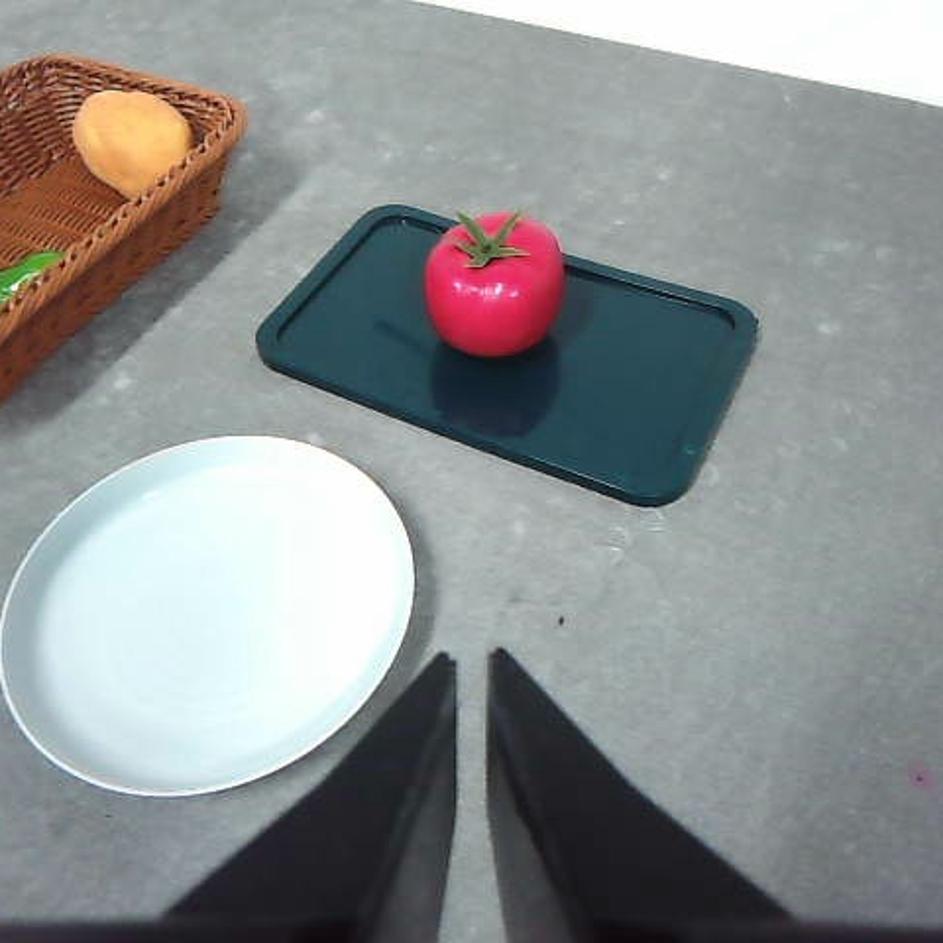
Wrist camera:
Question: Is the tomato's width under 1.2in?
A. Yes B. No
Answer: B

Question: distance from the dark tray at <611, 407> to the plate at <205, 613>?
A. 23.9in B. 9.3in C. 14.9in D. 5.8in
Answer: B

